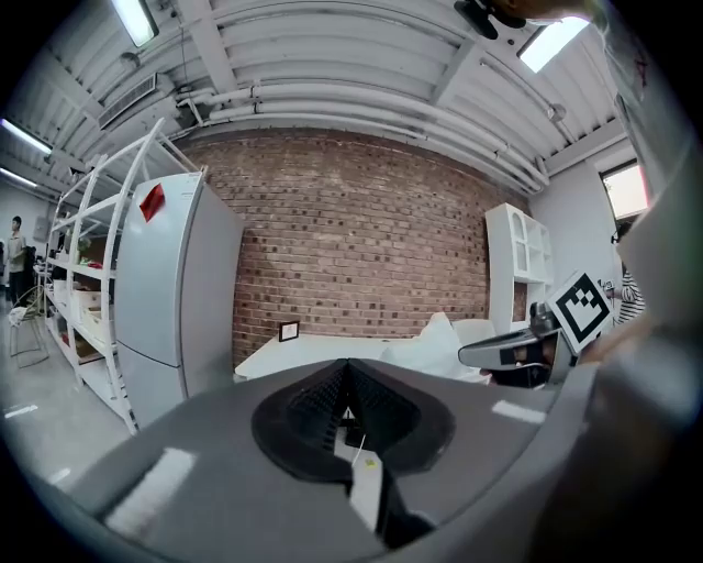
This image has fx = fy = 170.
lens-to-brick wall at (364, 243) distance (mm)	1207
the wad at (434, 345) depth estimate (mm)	203
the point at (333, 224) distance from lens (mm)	1184
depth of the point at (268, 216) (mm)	1120
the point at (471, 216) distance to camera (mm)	1395
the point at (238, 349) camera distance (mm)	1033
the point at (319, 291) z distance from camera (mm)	1142
